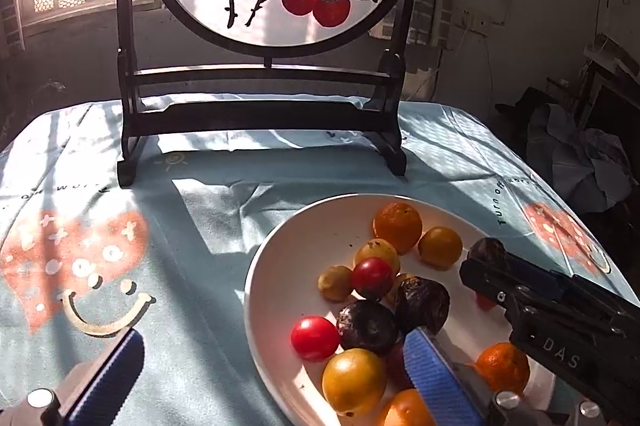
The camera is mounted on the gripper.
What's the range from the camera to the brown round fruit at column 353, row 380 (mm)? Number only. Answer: 169
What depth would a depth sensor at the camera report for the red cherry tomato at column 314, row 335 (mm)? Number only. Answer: 204
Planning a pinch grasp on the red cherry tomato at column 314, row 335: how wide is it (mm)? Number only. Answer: 31
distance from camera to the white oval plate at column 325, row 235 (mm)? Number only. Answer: 294
